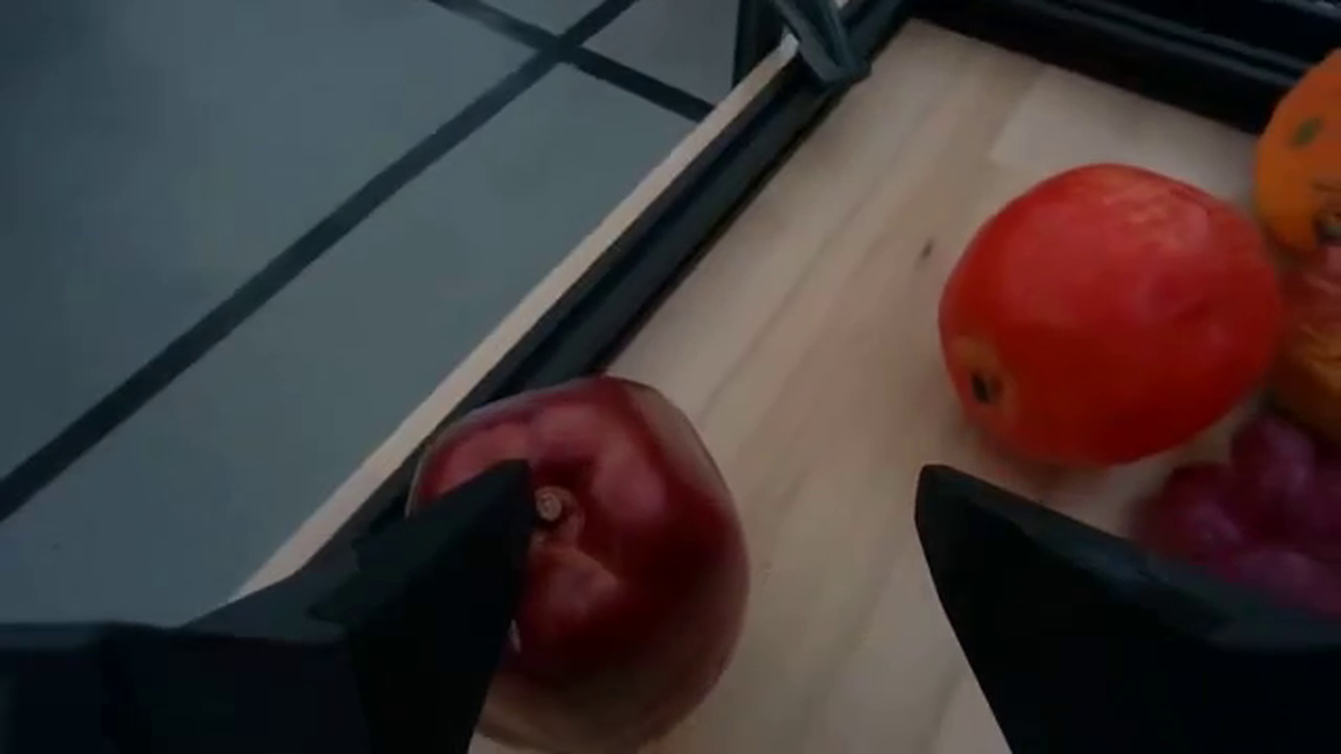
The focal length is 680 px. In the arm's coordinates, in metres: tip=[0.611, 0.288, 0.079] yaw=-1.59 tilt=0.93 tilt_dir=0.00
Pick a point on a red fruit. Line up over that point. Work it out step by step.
Red fruit: at (631, 610)
Where the gripper would land: (737, 513)
Error right in the picture ≈ -0.017 m
Error up in the picture ≈ -0.016 m
Picture right, in the arm's axes = (cos(yaw), sin(yaw)) = (cos(-1.59), sin(-1.59)) = (-0.019, -1.000)
Picture up, in the arm's axes = (-sin(yaw), cos(yaw)) = (1.000, -0.019)
Move = error right · picture right + error up · picture up = -0.017 · (-0.019, -1.000) + (-0.016) · (1.000, -0.019) = (-0.016, 0.017) m
Goal = tip + move = (0.611, 0.288) + (-0.016, 0.017) = (0.595, 0.305) m
Length of the move = √((-0.016)² + 0.017²) = 0.023 m
Already lined up (within 0.02 m)? 0.023 ≥ 0.02, so no
